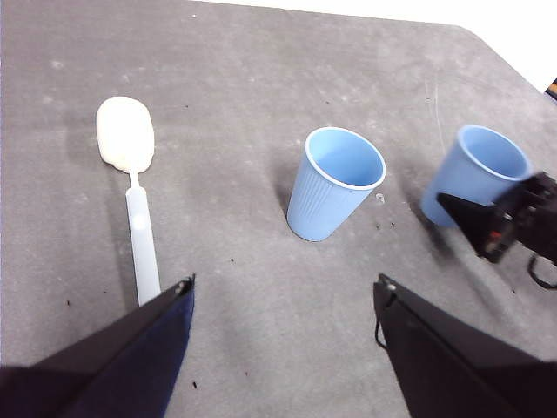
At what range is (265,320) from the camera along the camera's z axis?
0.36 m

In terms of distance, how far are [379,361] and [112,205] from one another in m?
0.30

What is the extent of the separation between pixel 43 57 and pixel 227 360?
44.3cm

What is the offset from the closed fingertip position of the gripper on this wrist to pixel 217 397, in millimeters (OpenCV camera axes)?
(-55, 119, 190)

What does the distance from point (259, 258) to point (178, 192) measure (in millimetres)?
116

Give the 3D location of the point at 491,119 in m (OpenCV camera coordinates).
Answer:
(0.386, -0.169, 0.744)

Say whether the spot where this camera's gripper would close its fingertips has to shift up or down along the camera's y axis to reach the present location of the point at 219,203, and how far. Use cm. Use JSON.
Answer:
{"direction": "up", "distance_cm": 3.7}

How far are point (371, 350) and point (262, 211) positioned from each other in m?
0.18

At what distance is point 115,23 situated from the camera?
590mm

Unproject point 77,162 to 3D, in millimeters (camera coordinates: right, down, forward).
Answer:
(-216, -49, 415)

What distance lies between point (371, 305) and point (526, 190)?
0.19m

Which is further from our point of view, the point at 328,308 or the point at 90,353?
the point at 328,308

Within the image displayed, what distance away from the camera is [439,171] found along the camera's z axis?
1.543 feet

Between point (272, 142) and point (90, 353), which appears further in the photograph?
point (272, 142)

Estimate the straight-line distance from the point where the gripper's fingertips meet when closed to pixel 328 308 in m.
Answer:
0.28

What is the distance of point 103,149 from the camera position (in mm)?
402

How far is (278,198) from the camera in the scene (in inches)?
18.30

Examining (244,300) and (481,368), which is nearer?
(481,368)

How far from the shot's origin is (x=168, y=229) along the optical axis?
0.40m

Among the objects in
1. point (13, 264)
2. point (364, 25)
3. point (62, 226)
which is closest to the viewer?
point (13, 264)

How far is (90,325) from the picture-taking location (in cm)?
31.9

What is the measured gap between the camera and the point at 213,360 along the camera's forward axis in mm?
330

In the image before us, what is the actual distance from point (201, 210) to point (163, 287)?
0.323 ft

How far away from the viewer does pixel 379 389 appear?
35.6 cm

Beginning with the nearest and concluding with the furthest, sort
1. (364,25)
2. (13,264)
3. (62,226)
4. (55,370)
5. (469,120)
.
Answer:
(55,370)
(13,264)
(62,226)
(469,120)
(364,25)

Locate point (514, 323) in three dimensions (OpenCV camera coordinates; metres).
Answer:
(0.260, 0.129, 0.450)

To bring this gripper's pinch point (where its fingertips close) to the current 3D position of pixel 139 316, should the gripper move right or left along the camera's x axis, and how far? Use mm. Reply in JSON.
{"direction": "left", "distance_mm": 38}
